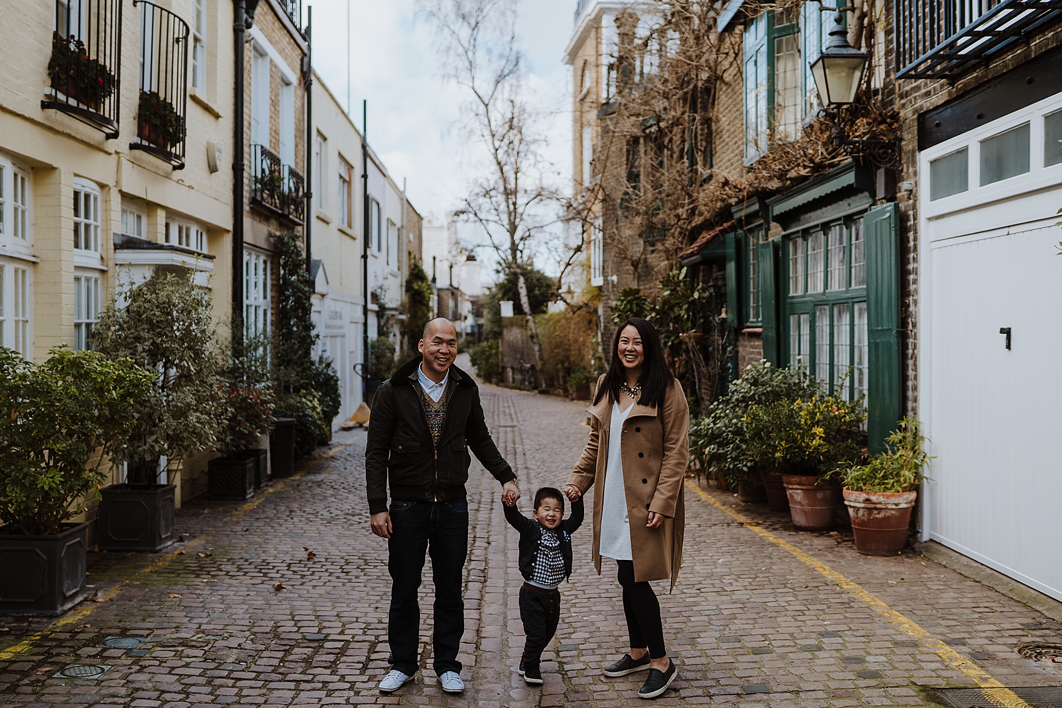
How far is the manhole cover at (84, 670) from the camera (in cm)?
444.5
